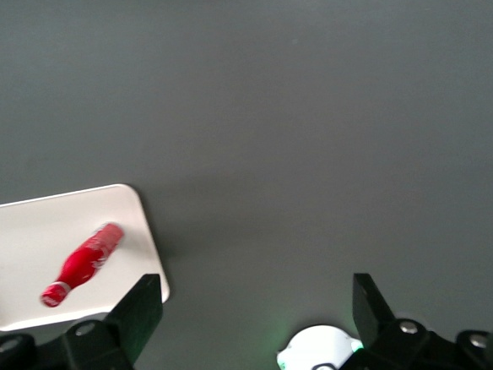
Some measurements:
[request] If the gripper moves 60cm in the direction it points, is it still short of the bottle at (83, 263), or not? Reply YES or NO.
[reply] NO
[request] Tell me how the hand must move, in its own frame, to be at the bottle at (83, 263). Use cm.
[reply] left by 27.7, down by 13.2, forward by 31.1
